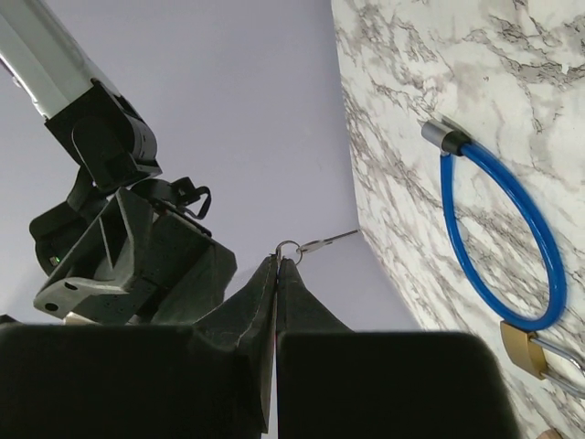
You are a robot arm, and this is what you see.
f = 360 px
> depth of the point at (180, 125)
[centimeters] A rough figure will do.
about 75 centimeters
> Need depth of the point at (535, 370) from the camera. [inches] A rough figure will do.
about 16 inches
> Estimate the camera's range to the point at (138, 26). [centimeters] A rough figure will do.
about 62 centimeters
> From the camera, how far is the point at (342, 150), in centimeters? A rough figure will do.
about 88 centimeters
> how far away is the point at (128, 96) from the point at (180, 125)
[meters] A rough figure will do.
about 0.11 meters
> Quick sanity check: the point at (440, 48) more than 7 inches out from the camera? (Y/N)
Y
